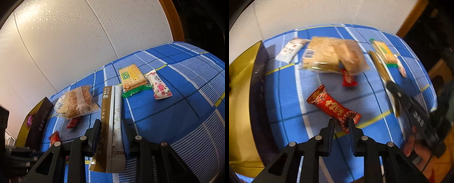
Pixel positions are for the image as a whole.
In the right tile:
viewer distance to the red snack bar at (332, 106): 5.0 in
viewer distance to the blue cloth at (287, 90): 5.4 in
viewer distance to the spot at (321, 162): 4.3 in
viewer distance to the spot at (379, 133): 5.5 in
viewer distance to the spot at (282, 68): 5.8 in
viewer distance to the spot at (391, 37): 10.9 in
